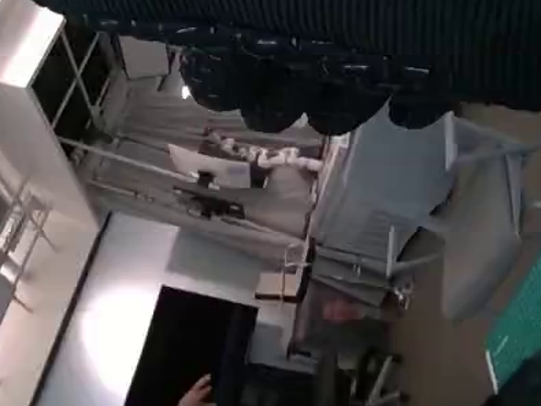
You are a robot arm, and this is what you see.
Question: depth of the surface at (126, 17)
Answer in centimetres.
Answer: Approximately 8.4 centimetres.

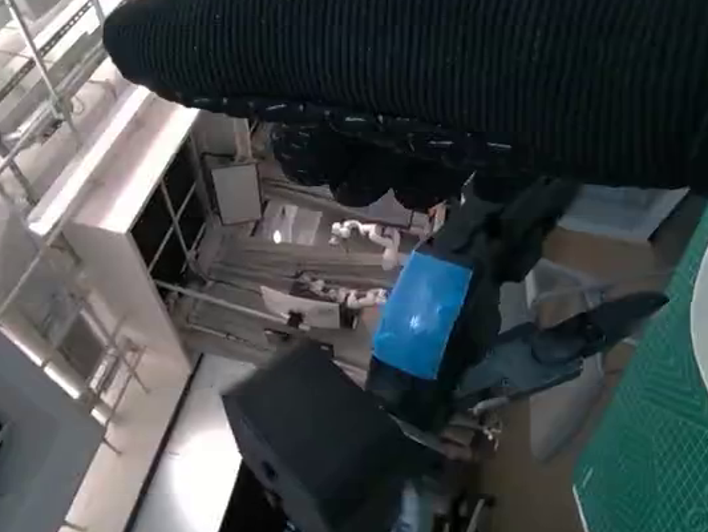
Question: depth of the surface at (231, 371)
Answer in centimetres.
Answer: Approximately 370.6 centimetres.

